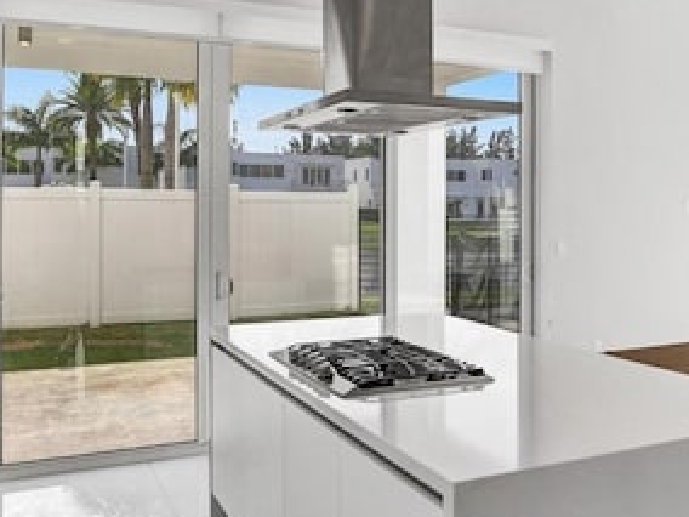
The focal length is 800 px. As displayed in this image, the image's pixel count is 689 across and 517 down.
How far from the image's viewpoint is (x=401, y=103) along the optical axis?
2526 millimetres

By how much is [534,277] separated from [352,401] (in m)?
3.38

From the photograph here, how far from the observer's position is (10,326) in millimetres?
4205

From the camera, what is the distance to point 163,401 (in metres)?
4.51

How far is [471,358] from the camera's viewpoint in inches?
104

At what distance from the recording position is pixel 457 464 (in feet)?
5.07

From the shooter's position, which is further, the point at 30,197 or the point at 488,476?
the point at 30,197

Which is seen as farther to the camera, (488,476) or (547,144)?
(547,144)

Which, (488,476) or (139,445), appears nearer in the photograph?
(488,476)

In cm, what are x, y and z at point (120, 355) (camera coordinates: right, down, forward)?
(-116, 50, 441)

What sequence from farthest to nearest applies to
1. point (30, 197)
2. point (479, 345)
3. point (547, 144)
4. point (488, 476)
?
1. point (547, 144)
2. point (30, 197)
3. point (479, 345)
4. point (488, 476)

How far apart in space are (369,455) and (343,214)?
3.00m

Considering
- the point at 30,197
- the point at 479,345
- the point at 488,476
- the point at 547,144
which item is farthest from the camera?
the point at 547,144

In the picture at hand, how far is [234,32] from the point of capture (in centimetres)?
438

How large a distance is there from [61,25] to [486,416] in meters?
3.23

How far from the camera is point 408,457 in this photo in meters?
1.61

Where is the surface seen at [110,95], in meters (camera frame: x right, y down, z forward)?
(-1.20, -0.85, 4.27)

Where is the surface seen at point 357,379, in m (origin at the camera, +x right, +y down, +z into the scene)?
(0.04, 0.32, 2.16)

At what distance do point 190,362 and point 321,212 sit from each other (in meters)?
1.10

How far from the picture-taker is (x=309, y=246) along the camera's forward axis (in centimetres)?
469

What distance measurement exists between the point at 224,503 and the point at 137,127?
2069mm

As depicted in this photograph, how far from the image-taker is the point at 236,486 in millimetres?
3031

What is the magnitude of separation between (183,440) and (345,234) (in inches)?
56.9
